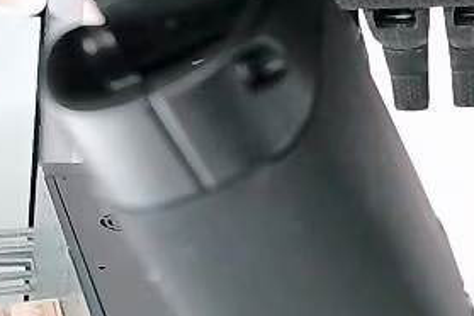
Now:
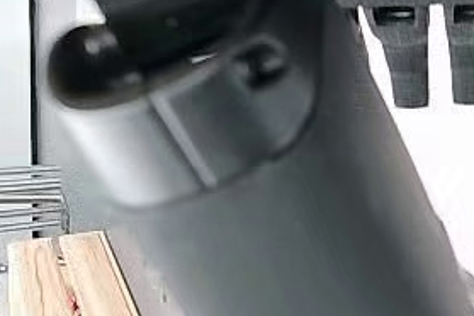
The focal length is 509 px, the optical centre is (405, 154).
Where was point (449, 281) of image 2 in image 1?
on the gripper
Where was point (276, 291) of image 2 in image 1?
on the gripper
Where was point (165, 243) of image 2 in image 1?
on the gripper
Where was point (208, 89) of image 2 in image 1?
on the gripper
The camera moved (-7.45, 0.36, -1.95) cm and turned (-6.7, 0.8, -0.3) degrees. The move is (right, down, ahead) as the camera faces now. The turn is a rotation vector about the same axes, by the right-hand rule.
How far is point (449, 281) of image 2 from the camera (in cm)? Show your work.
Match in image 1: it moves with the camera, so can't triangulate
Depth by eye ≈ 7.3 cm
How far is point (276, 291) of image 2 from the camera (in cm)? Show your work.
Match in image 1: it moves with the camera, so can't triangulate
Depth by eye ≈ 5.9 cm
